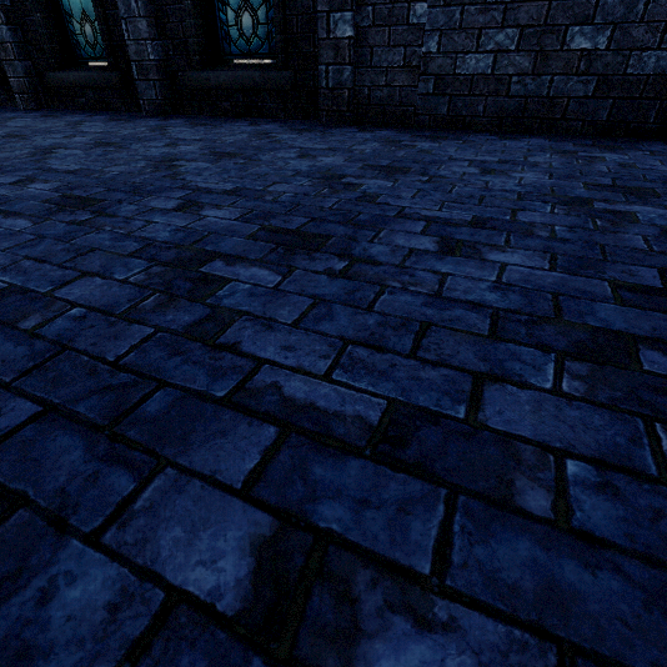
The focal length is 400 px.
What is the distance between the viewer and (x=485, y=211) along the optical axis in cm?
218

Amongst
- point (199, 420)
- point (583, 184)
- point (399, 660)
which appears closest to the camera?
point (399, 660)

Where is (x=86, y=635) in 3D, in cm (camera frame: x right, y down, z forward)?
(-37, 45, 59)

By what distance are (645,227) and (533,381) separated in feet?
4.85

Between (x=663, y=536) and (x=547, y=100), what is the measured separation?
459 cm

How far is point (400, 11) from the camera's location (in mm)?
4144

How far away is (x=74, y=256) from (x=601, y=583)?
2009 millimetres

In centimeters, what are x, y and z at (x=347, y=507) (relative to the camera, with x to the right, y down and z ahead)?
(3, 33, 77)

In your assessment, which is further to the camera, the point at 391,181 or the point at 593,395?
the point at 391,181

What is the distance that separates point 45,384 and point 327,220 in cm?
146

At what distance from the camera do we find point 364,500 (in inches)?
30.7

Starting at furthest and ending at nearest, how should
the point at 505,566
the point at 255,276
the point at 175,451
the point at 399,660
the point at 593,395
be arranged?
the point at 255,276 > the point at 593,395 > the point at 175,451 > the point at 505,566 > the point at 399,660

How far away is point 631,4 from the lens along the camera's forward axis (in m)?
3.51

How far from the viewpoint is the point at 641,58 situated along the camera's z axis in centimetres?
367

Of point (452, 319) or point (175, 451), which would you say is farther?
point (452, 319)

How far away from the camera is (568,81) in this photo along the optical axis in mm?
3941

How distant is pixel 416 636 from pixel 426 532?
161 mm

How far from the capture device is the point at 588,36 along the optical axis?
3.72 m

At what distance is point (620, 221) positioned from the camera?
2.05 meters

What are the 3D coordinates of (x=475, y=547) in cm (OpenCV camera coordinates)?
(24, 37, 71)

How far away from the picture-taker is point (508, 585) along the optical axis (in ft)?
2.18

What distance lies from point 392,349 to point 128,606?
831mm

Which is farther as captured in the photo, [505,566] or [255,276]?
[255,276]
